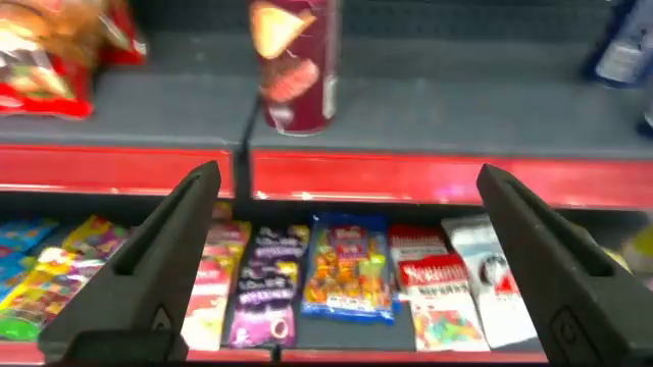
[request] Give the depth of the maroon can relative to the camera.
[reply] 25.2 centimeters
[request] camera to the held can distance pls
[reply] no held can in this image
